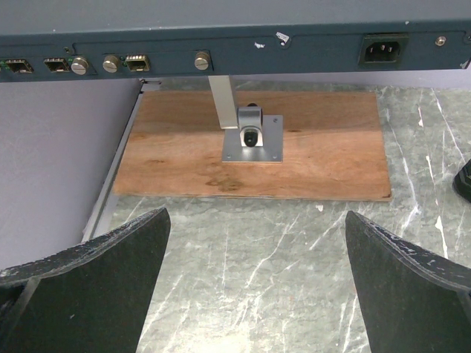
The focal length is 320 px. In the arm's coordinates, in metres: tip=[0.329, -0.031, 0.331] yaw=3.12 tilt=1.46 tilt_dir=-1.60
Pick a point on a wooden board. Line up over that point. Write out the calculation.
Wooden board: at (331, 168)
Where the gripper would land: (267, 325)
Gap right in the image ≈ 0.102 m
Gap up in the image ≈ 0.229 m
Image right, in the arm's axes = (cos(yaw), sin(yaw)) = (cos(3.12), sin(3.12)) = (-1.000, 0.022)
Image up, in the arm's axes = (-sin(yaw), cos(yaw)) = (-0.022, -1.000)
Move = gap right × image right + gap up × image up = 0.102 × (-1.000, 0.022) + 0.229 × (-0.022, -1.000) = (-0.107, -0.227) m
Goal = tip + move = (0.329, -0.031) + (-0.107, -0.227) = (0.222, -0.258) m
Length of the move = √((-0.107)² + (-0.227)²) = 0.251 m
Lined up before the move (within 0.02 m)? 0.251 ≥ 0.02, so no
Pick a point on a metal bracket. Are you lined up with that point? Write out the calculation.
Metal bracket: at (252, 130)
Where the gripper would land: (267, 325)
Gap right in the image ≈ -0.023 m
Gap up in the image ≈ 0.269 m
Image right, in the arm's axes = (cos(yaw), sin(yaw)) = (cos(3.12), sin(3.12)) = (-1.000, 0.022)
Image up, in the arm's axes = (-sin(yaw), cos(yaw)) = (-0.022, -1.000)
Move = gap right × image right + gap up × image up = -0.023 × (-1.000, 0.022) + 0.269 × (-0.022, -1.000) = (0.017, -0.270) m
Goal = tip + move = (0.329, -0.031) + (0.017, -0.270) = (0.346, -0.301) m
Length of the move = √(0.017² + (-0.270)²) = 0.271 m
Lined up (within 0.02 m)? 0.271 ≥ 0.02, so no
